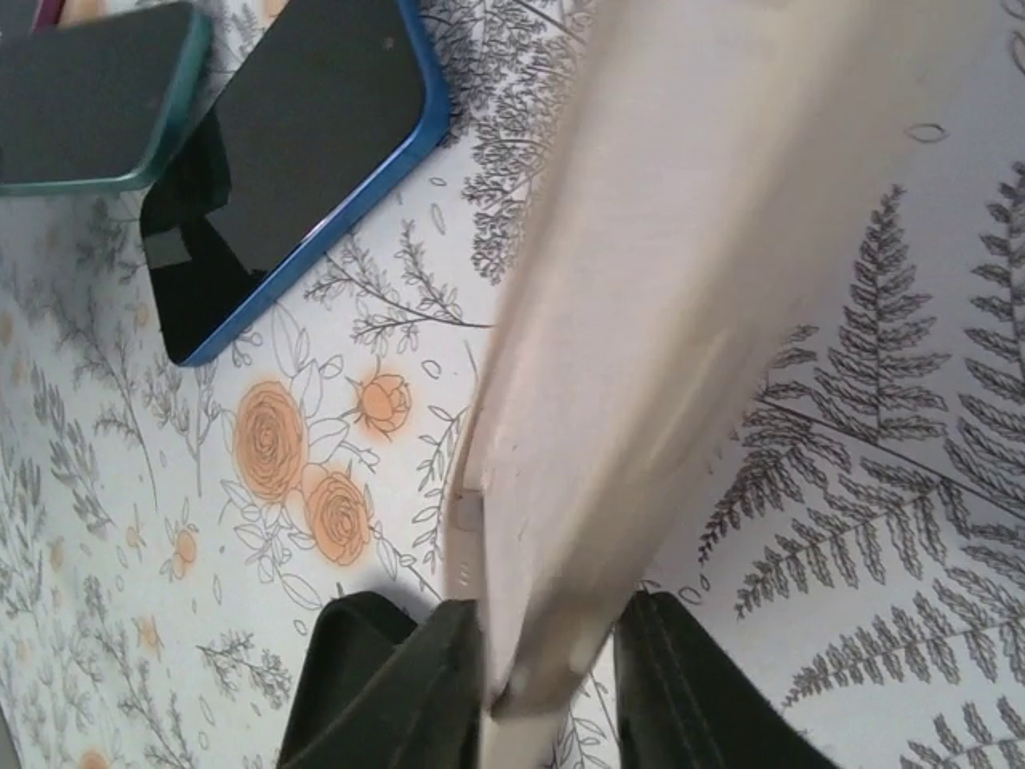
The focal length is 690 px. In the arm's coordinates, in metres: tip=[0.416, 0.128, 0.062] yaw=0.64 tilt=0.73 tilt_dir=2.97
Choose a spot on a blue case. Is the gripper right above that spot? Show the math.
Blue case: pixel (433, 124)
Spot straight below the gripper: (561, 635)
Gap right in the picture: about -0.062 m
Gap up in the picture: about 0.105 m
Picture right, in the arm's axes = (cos(yaw), sin(yaw)) = (cos(0.64), sin(0.64)) = (0.802, 0.597)
Picture up, in the arm's axes = (-sin(yaw), cos(yaw)) = (-0.597, 0.802)
Move = gap right * picture right + gap up * picture up = -0.062 * (0.802, 0.597) + 0.105 * (-0.597, 0.802) = (-0.112, 0.047) m
New position = tip + move = (0.416, 0.128) + (-0.112, 0.047) = (0.304, 0.175) m
Length of the move = sqrt((-0.112)^2 + 0.047^2) = 0.121 m
Lined up (within 0.02 m)? 0.121 >= 0.02, so no
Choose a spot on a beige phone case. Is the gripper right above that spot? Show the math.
Beige phone case: pixel (750, 100)
Spot straight below the gripper: (561, 635)
Gap right in the picture: about 0.019 m
Gap up in the picture: about 0.084 m
Picture right, in the arm's axes = (cos(yaw), sin(yaw)) = (cos(0.64), sin(0.64)) = (0.802, 0.597)
Picture up, in the arm's axes = (-sin(yaw), cos(yaw)) = (-0.597, 0.802)
Move = gap right * picture right + gap up * picture up = 0.019 * (0.802, 0.597) + 0.084 * (-0.597, 0.802) = (-0.035, 0.079) m
New position = tip + move = (0.416, 0.128) + (-0.035, 0.079) = (0.381, 0.207) m
Length of the move = sqrt((-0.035)^2 + 0.079^2) = 0.086 m
Lined up (within 0.02 m)? 0.086 >= 0.02, so no
